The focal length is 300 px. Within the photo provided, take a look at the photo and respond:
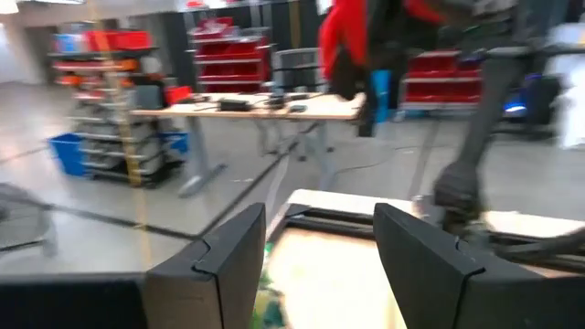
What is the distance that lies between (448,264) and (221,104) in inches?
89.91

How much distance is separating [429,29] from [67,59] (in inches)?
130.64

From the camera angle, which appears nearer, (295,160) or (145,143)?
(145,143)

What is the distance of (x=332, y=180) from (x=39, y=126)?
466.3 centimetres

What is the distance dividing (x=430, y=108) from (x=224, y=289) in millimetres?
4728

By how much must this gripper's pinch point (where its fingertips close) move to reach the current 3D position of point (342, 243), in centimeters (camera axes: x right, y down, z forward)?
(9.5, 14.9, 54.3)

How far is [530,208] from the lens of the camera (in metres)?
2.207

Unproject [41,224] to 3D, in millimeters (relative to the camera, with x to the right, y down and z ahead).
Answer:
(-1785, 402, 2063)

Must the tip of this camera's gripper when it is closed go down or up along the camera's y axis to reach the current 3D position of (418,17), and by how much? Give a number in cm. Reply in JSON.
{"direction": "up", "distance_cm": 15.1}

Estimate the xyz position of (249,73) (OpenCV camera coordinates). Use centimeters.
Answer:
(-75.4, -157.6, 497.0)

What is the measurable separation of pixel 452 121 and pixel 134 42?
13.152 ft

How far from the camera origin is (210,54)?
16.478 feet

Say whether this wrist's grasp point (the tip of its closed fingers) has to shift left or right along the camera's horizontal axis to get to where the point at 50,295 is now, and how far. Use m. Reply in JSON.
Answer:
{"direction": "left", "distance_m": 0.039}

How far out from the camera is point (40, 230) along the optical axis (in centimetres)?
205.7

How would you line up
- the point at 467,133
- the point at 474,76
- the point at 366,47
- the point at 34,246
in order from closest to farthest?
the point at 366,47
the point at 467,133
the point at 34,246
the point at 474,76

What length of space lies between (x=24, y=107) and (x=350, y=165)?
5.851 meters

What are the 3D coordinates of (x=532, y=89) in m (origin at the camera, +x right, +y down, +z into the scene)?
(2.675, -0.881, 3.295)

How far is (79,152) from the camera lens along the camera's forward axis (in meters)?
3.003

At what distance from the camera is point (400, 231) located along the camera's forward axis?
0.083 m

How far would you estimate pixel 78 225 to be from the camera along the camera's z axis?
7.650 ft

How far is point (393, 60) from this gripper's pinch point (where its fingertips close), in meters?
0.206

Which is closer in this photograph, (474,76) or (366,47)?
(366,47)

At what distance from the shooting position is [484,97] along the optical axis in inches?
21.71

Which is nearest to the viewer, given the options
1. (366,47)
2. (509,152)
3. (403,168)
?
(366,47)

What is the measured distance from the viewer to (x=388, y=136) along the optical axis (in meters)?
3.784

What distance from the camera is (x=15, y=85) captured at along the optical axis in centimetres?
551.2

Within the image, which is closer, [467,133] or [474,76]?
[467,133]
